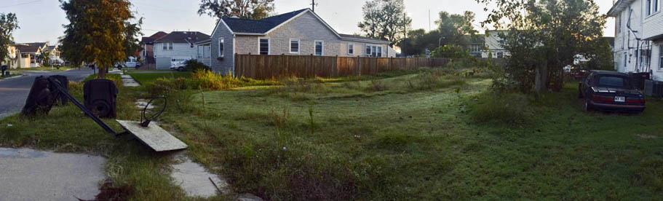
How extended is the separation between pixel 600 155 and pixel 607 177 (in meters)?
1.24

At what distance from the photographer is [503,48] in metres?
15.3

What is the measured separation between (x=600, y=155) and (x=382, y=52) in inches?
1431

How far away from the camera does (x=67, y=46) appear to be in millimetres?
23547

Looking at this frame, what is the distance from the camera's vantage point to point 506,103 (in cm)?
1101

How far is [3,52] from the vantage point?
39844mm

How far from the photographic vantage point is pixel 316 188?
555cm

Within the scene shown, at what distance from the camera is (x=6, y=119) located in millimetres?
9375

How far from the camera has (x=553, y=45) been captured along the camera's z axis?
14469 millimetres

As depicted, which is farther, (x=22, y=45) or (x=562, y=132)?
(x=22, y=45)

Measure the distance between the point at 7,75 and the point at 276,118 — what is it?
35.8 m

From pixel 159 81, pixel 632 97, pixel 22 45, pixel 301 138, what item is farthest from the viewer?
pixel 22 45

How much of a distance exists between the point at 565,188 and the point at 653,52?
643 inches

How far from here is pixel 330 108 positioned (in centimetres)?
1298

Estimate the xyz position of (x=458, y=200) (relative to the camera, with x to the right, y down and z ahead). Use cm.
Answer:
(151, 120, 561)

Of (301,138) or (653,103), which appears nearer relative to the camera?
(301,138)

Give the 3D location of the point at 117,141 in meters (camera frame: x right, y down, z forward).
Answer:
(-3.34, 0.64, 7.33)

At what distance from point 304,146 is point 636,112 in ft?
30.7

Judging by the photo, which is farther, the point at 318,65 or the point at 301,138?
the point at 318,65

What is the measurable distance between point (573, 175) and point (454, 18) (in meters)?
63.7

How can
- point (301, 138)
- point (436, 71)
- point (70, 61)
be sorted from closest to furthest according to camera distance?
point (301, 138) < point (70, 61) < point (436, 71)

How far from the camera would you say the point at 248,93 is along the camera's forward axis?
56.3ft

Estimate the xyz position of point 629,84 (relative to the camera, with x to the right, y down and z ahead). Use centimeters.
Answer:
(817, -43, 1286)
